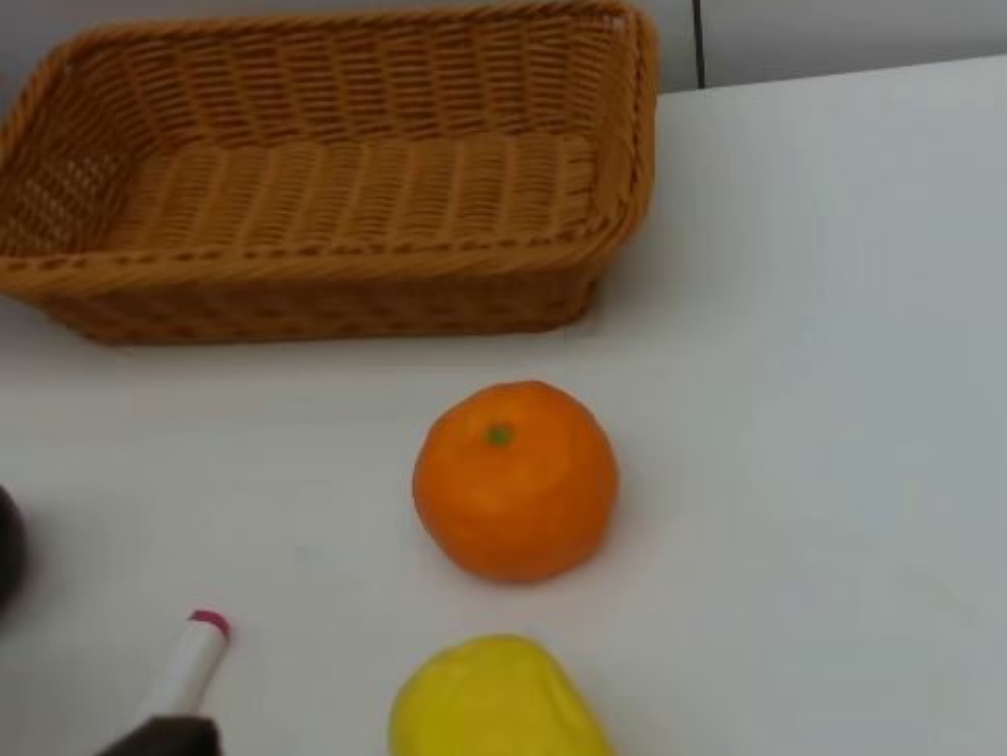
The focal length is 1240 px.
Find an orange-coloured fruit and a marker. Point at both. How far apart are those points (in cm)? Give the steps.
Orange-coloured fruit: at (519, 467), depth ≈ 41.8 cm
Marker: at (181, 680), depth ≈ 42.7 cm
Gap across the image ≈ 13.6 cm
Depth gap = 42.7 - 41.8 = 0.9 cm
Total distance = √(gap across the image² + depth gap²) = √(13.6² + 0.9²) = 13.6 cm
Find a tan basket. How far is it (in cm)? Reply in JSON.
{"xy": [425, 168], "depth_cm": 63.1}
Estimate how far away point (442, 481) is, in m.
0.42
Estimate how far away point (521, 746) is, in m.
0.35
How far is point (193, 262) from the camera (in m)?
0.48
